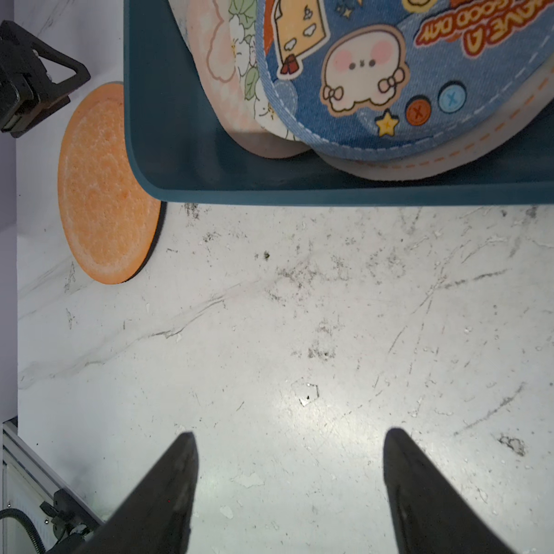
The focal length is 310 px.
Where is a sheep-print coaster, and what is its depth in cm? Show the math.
Position in the image: (384, 77)
Opposite edges: (262, 80), (525, 80)
Apparent span = 525 - 262 = 263 px
Real span ~ 15.1 cm
Depth = focal length * real span / apparent span = 310 * 15.1 / 263 = 17.8 cm
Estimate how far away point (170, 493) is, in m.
0.076
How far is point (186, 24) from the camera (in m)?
0.257
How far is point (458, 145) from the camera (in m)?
0.171
